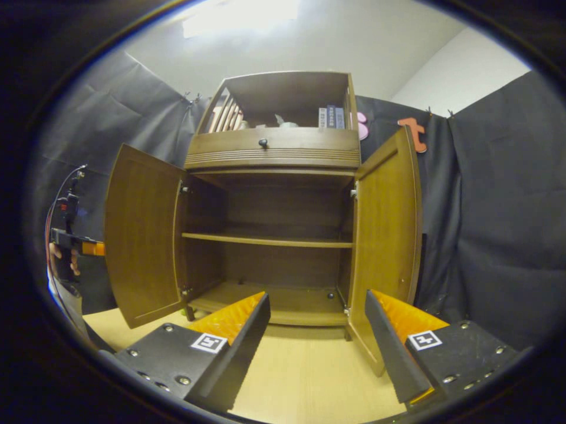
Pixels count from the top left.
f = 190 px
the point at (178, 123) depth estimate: 834 mm
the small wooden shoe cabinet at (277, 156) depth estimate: 510 mm
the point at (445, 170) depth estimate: 774 mm
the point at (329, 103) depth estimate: 798 mm
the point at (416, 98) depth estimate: 1214 mm
